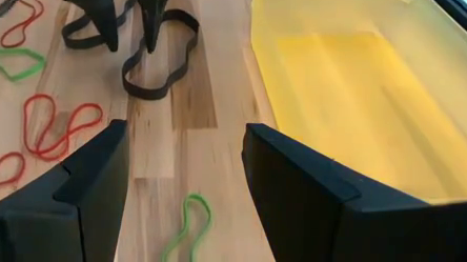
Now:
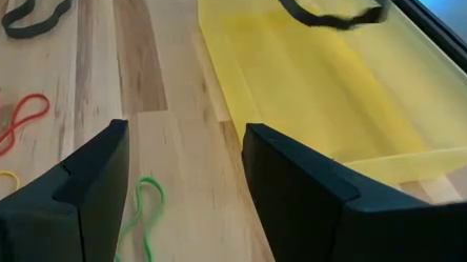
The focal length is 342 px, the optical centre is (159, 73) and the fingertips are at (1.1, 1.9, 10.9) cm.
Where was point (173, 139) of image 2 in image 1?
[221, 158]
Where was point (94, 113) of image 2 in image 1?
[145, 126]
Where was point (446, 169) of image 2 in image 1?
out of view
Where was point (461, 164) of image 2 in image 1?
out of view
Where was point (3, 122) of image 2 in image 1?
[59, 128]
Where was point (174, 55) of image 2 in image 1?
[225, 73]
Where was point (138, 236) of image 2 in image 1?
[184, 253]
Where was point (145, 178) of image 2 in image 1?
[193, 195]
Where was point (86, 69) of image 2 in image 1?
[139, 83]
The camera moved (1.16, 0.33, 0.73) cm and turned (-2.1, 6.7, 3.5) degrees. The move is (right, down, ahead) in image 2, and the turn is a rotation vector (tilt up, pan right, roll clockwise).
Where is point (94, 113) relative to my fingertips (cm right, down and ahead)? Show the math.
Same point in image 1: (145, 126)
Lens distortion: small
With the camera's turn undone = (145, 126) rotated by (2.1, -6.7, -3.5) degrees = (108, 116)
Shift in x = 108 − 94 = 14 px
Pixels from centre = 108 − 159 = -51 px
Depth = (focal length × move right − pixels from centre × move ahead) ÷ shift = (342 × 1.16 − (-51) × 0.73) ÷ 14 = (396.72 − (-37.23)) ÷ 14 = 433.95 ÷ 14 = 31.0 cm
Right of the camera = (x − centre x) × depth ÷ focal length = (94 − 159) × 31.0 ÷ 342 = -5.9 cm
Down from the camera = (y − centre y) × depth ÷ focal length = (113 − 73) × 31.0 ÷ 342 = 3.6 cm
Offset = (right, down, depth) − fingertips = (-5.9, 3.6, 31.0) − (1.1, 1.9, 10.9) = (-7.0, 1.7, 20.1) cm
Would the fingertips close on that exact spot? no
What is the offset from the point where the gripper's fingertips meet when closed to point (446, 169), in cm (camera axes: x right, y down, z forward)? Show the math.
Same point in image 1: out of view, so can't triangulate
Depth ≈ 26.0 cm
Right of the camera ≈ 22.1 cm
Down from the camera ≈ 7.4 cm
Offset = (right, down, depth) − fingertips = (22.1, 7.4, 26.0) − (1.1, 1.9, 10.9) = (21.0, 5.5, 15.1) cm
Would the fingertips close on that exact spot? no
